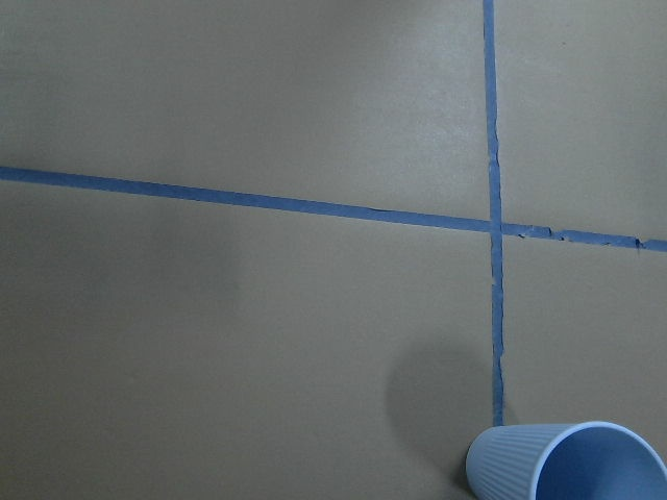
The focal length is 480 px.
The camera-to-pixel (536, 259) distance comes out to 0.389 meters.
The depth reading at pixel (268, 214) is 0.364 meters.
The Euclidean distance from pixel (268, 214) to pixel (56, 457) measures 0.212 meters.
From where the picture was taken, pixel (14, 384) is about 0.312 meters away.
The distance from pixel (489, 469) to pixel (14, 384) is 0.307 meters.
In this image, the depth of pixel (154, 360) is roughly 0.328 meters.
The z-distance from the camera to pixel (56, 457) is 0.306 meters.
